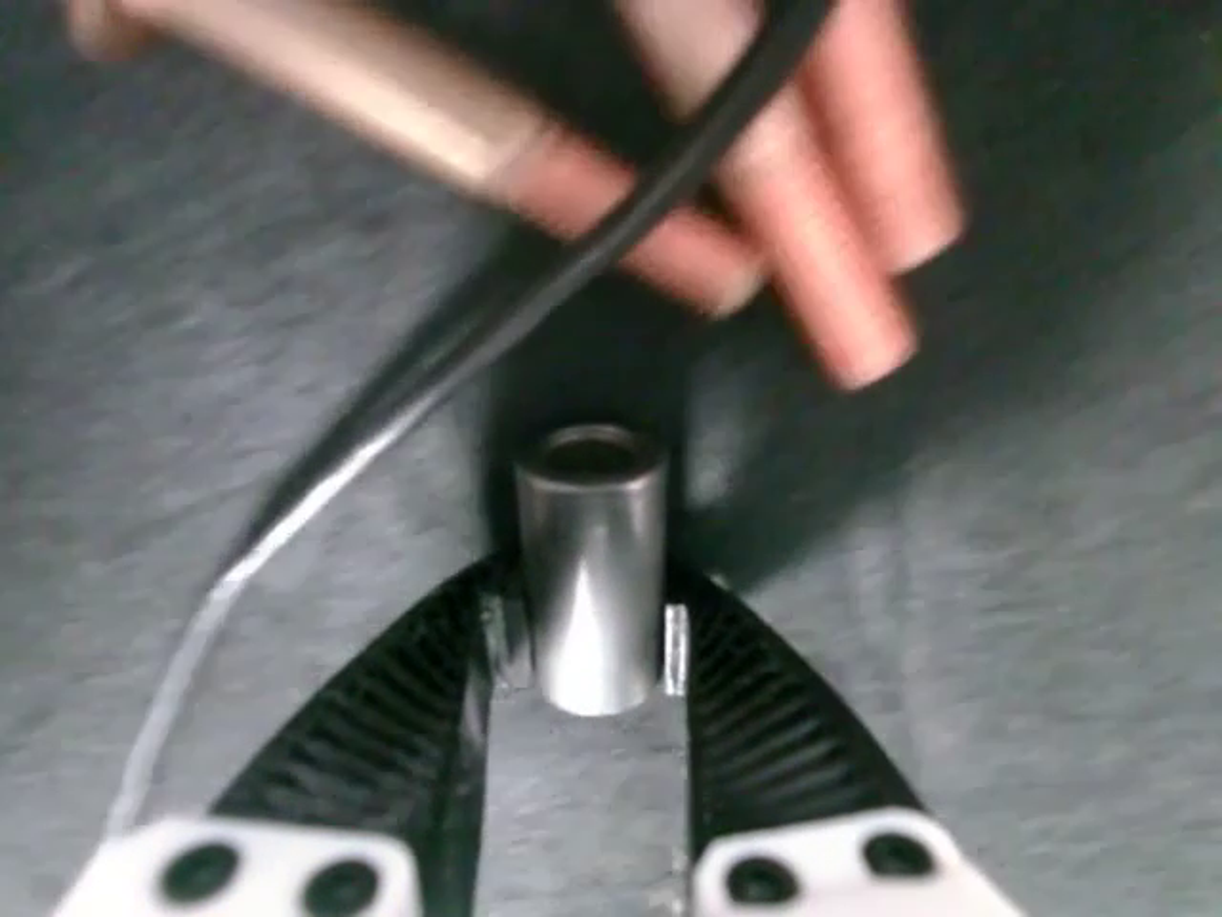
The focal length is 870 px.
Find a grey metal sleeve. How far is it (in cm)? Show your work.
Position in the image: (594, 570)
Endpoints: (591, 423), (591, 717)
Apparent size = 717 - 423 = 294 px
Real size: about 4.0 cm
Distance from the camera = focal length * real size / apparent size = 870 * 4.0 / 294 = 11.8 cm
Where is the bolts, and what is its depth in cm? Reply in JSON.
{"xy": [653, 243], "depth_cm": 10.4}
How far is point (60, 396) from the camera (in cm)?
12.1
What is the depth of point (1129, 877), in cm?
16.8
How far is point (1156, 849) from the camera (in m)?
0.165
